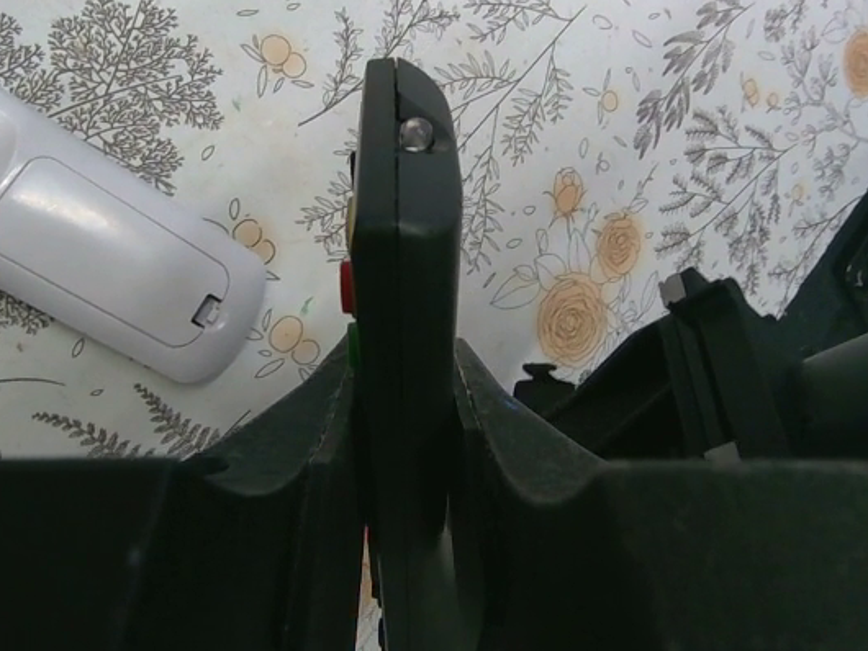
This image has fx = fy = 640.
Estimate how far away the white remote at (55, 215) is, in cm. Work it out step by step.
Physical size ≈ 4.4 cm
Edges: (6, 292), (97, 150)
Size in pixels = √((97 − 6)² + (292 − 150)²) = 169 px
Distance = focal length × physical size / size in pixels = 640 × 4.4 / 169 = 16.7 cm
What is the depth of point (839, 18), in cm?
35.9
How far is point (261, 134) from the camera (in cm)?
21.0
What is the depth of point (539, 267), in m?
0.270
